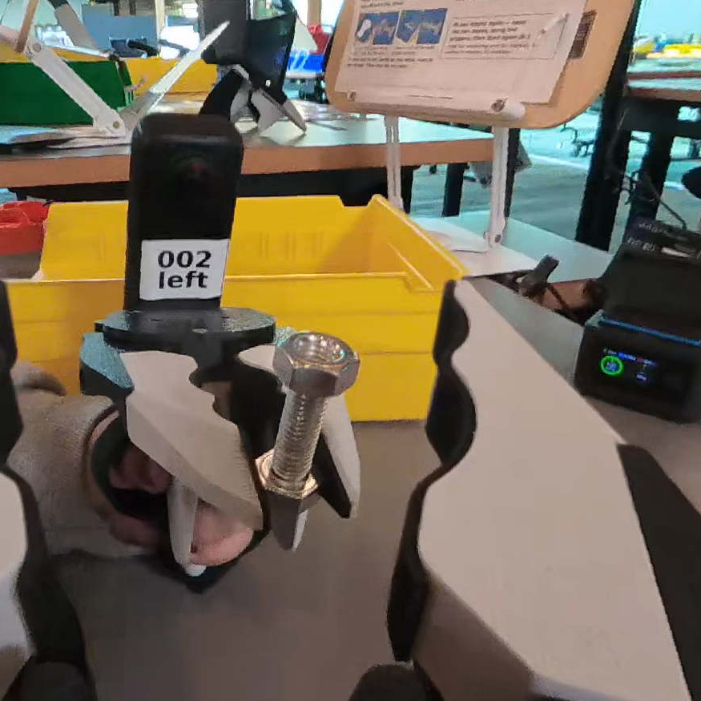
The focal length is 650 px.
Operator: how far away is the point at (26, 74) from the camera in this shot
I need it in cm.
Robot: 96.7
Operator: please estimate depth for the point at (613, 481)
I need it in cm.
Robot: 9.0
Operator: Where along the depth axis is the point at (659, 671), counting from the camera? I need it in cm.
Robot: 6.9
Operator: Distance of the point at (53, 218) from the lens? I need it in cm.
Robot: 49.8
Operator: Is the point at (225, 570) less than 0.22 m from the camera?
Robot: Nope.
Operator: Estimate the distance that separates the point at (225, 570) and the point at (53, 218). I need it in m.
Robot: 0.353
